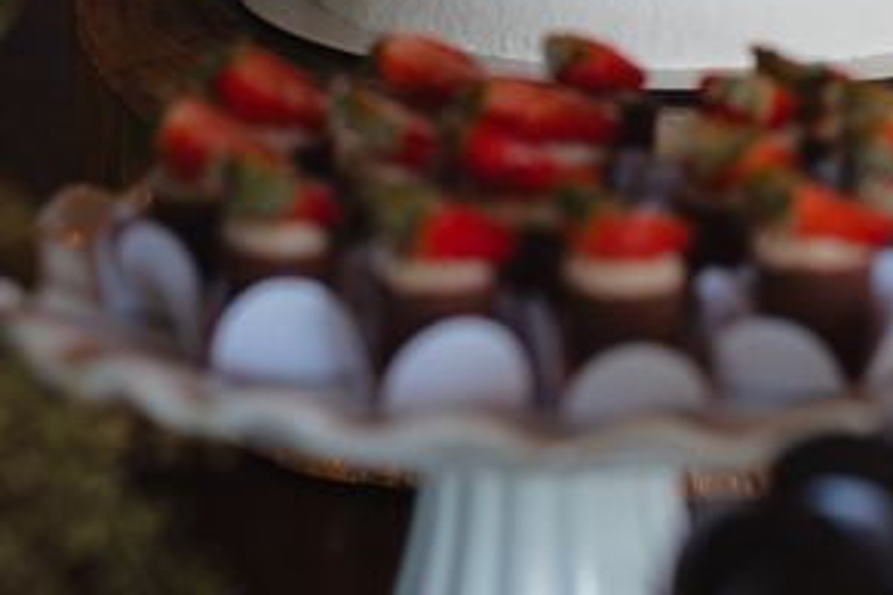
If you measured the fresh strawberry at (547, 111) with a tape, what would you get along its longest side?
3.7 centimeters.
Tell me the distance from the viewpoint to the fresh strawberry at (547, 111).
127.8 centimeters.
